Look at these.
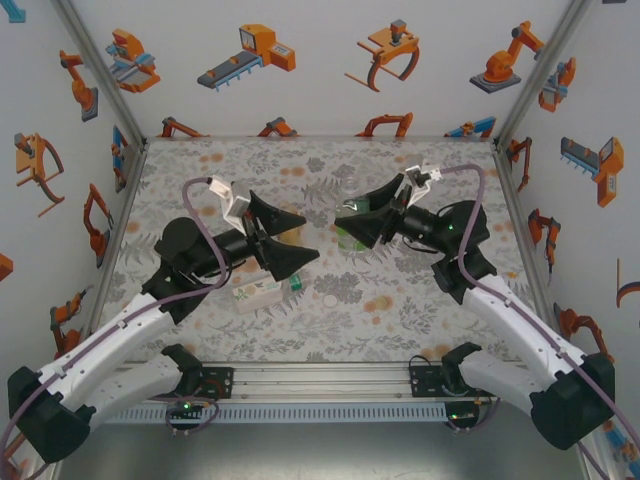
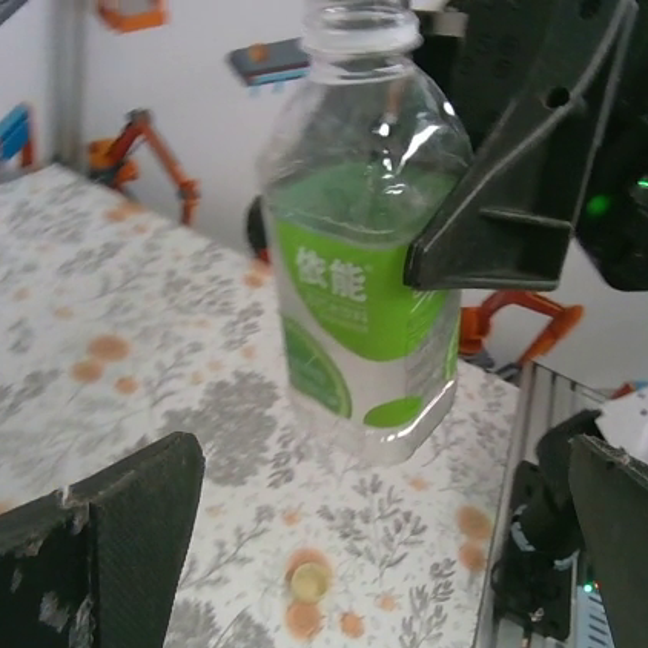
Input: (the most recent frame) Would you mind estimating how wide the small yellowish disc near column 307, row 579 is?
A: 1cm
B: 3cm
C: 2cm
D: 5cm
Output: B
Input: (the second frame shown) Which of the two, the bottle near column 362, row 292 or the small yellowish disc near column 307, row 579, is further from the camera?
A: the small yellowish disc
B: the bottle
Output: A
